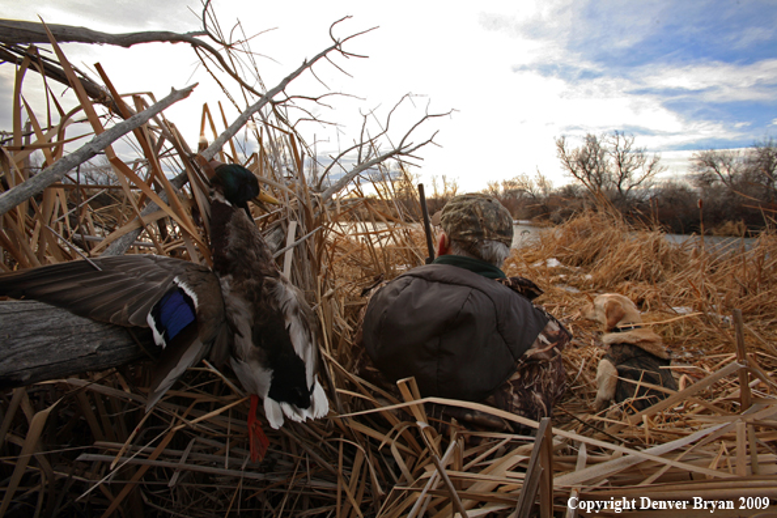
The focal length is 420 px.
Q1. What's the distance from my viewpoint to the hunter's camouflage cap at x=476, y=219?
[1] 112.8 centimeters [2] 169.8 centimeters
A1. 1

